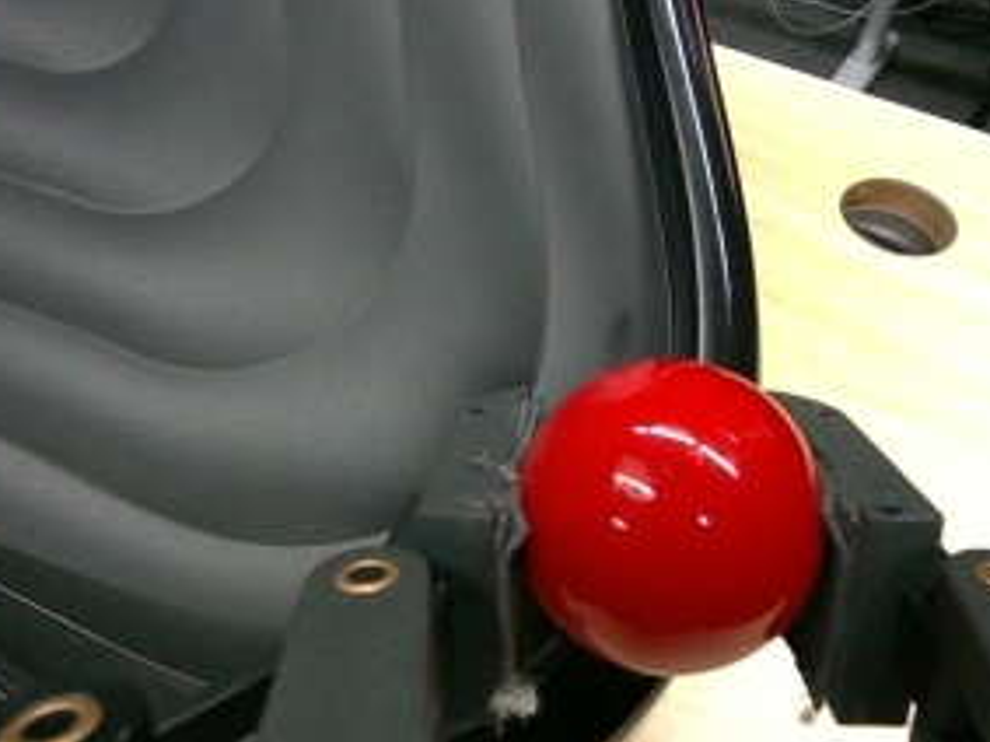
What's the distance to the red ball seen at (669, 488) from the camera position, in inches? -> I'd estimate 3.1 inches.
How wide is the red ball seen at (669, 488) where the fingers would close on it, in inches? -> Roughly 1.2 inches.
